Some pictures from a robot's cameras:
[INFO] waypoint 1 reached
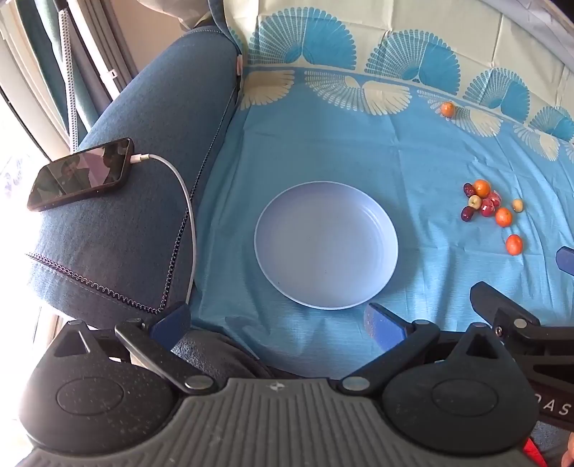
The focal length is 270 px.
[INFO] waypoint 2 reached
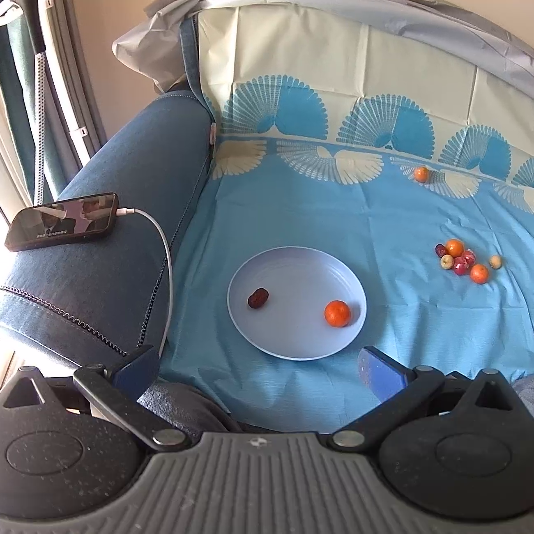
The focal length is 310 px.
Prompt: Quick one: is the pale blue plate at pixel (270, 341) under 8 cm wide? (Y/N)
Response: N

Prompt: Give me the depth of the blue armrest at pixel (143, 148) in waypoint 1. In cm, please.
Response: 29.4

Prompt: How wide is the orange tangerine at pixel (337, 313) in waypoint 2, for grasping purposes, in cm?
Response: 3.8

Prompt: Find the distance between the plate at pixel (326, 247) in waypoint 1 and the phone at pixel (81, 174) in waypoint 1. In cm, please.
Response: 33.9

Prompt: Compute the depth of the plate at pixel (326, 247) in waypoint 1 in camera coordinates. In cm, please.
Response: 37.2

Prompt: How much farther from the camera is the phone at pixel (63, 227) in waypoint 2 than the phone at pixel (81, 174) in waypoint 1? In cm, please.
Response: 6.9

